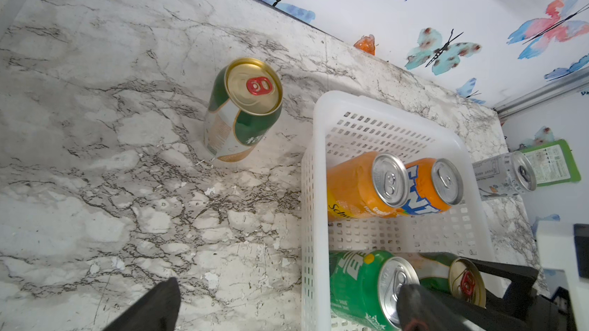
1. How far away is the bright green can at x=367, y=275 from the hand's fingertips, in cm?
The gap is 13.4 cm.
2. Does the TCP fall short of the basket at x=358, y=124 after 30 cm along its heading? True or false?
False.
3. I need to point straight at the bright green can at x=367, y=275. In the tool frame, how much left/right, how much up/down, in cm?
Move 6.8 cm right and 8.6 cm down.
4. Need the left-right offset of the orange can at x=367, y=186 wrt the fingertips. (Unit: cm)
Just about 7.6 cm right.
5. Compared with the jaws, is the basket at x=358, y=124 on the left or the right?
Right, I think.
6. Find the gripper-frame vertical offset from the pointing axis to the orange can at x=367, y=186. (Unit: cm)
Move the gripper 3.5 cm down.
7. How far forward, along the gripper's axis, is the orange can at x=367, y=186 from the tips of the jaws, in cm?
12.9 cm more.
